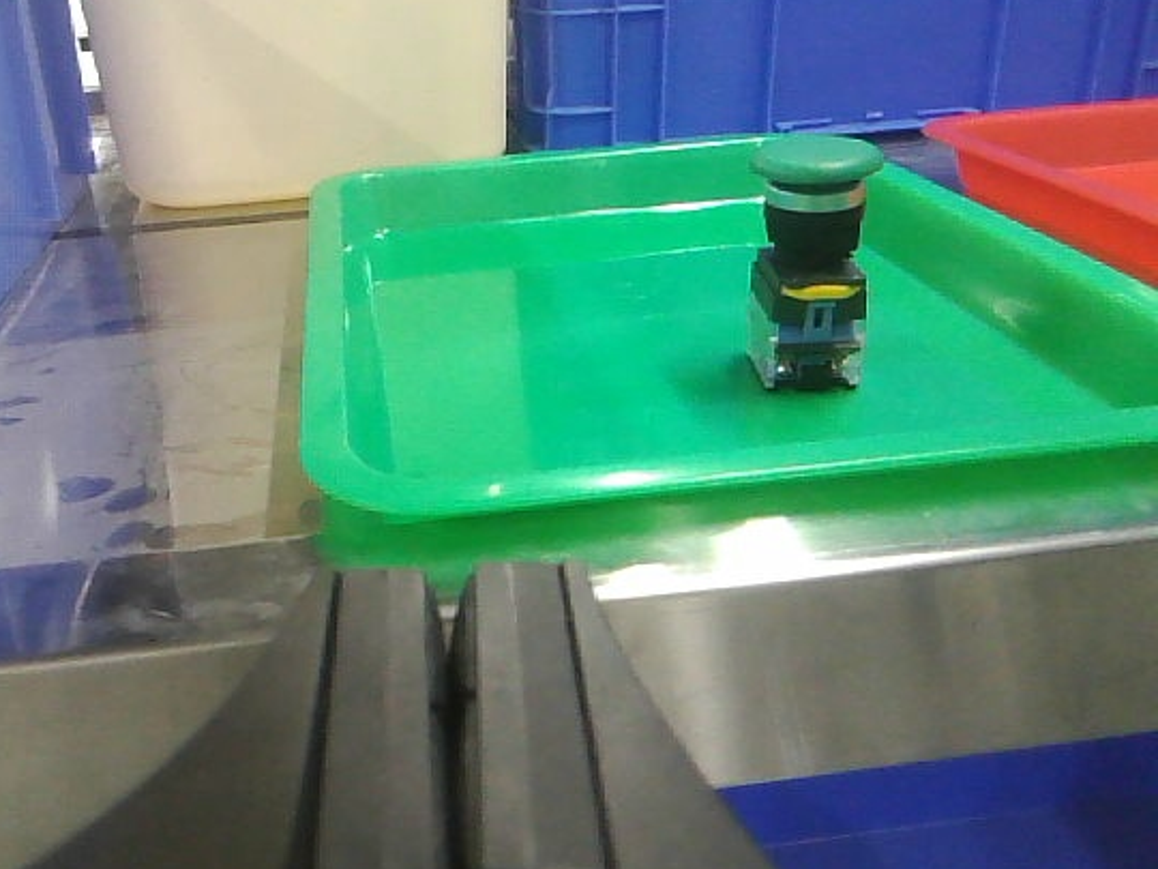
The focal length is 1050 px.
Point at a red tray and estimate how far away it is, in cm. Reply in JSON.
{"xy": [1017, 164], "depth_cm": 46.3}
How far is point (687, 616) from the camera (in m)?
0.227
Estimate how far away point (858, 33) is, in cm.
61.5
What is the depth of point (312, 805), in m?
0.074
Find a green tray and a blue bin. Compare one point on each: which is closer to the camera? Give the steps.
Green tray: at (526, 325), depth ~ 41.1 cm
Blue bin: at (670, 18), depth ~ 59.9 cm
Comparison: 41.1 < 59.9
Answer: green tray
